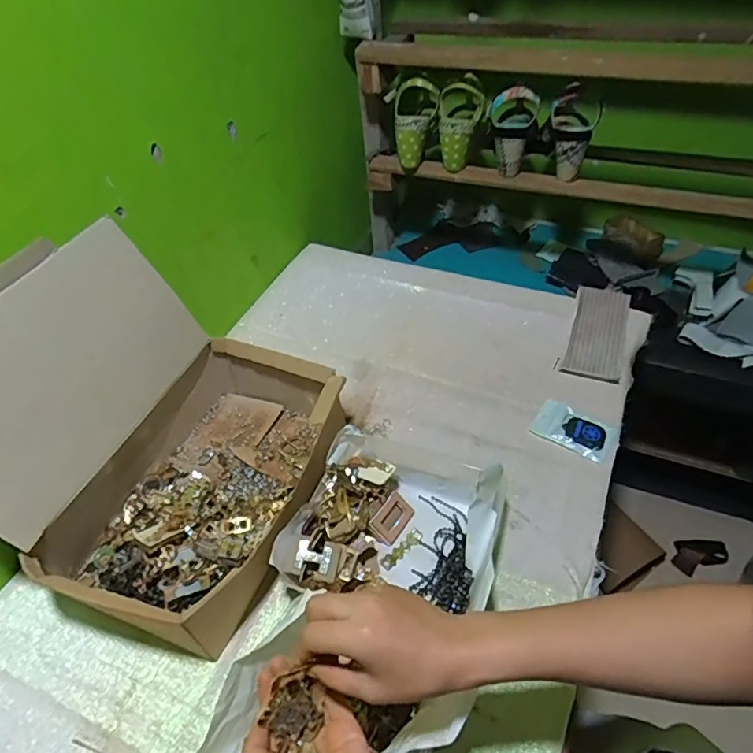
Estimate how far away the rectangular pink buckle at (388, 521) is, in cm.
61.1
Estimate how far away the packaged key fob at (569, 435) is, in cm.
69.3
